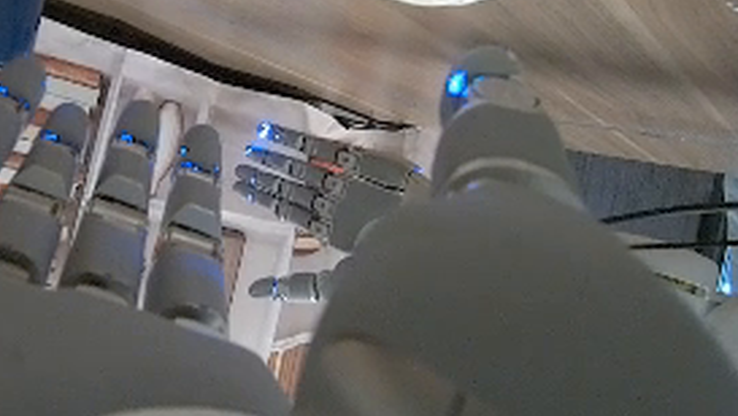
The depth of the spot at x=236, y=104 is 876mm.
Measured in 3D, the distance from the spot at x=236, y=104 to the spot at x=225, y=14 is 340mm.
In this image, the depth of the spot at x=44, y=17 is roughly 599mm.
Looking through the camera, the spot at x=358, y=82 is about 755mm away.
